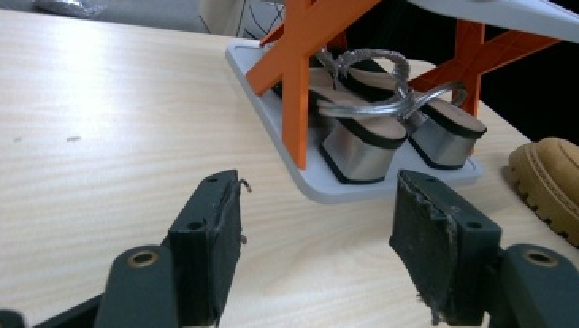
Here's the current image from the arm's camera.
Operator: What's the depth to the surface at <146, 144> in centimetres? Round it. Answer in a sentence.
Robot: The surface at <146, 144> sits about 27 centimeters away.
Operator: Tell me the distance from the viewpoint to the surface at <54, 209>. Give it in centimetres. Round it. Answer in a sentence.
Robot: It's about 20 centimeters away.
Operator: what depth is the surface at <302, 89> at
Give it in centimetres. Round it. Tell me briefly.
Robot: 28 centimeters or so.
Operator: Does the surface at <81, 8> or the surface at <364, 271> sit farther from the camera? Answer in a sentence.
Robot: The farther one is the surface at <81, 8>.
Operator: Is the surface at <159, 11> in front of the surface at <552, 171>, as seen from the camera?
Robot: No
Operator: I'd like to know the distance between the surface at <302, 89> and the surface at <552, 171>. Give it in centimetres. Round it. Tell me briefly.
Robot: About 29 centimeters apart.
